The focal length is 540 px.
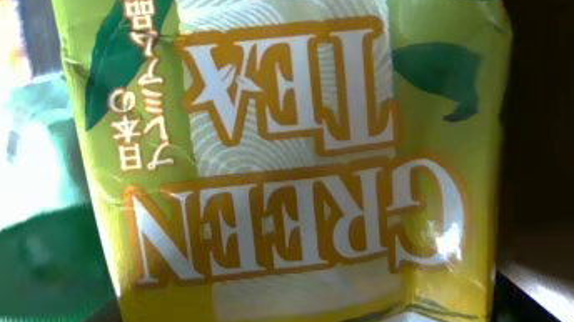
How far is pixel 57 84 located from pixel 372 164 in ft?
0.564

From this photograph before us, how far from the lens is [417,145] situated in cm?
7.1

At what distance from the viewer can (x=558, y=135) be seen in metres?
0.088

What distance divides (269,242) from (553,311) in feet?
0.192

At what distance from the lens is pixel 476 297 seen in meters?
0.077

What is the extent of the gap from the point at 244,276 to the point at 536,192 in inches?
2.10

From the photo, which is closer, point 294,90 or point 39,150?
point 294,90

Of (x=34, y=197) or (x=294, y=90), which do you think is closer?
(x=294, y=90)

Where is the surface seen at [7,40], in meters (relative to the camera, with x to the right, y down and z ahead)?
(-0.089, -0.038, 0.171)

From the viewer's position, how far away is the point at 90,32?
6.7cm

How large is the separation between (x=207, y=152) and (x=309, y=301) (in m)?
0.025

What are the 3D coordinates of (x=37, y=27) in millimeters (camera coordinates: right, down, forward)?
(-78, -42, 169)

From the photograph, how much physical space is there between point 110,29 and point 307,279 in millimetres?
42

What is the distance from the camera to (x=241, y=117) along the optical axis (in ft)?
0.227

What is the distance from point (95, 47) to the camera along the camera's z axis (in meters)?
0.067

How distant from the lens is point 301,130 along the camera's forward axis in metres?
0.070

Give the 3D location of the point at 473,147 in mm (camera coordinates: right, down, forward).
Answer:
(25, -2, 71)

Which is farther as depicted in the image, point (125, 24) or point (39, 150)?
point (39, 150)

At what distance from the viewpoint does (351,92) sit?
6.9 cm

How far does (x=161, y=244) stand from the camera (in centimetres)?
7.3

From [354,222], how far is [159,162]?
27mm
